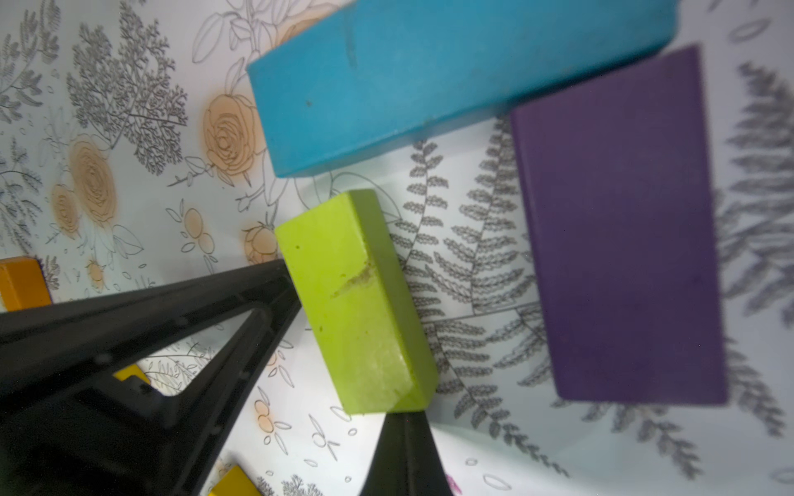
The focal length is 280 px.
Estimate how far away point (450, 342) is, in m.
0.09
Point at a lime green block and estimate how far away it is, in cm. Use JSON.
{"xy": [335, 242], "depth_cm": 7.4}
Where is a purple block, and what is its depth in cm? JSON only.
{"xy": [613, 143], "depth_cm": 4.9}
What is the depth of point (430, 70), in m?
0.06
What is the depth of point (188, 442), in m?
0.08
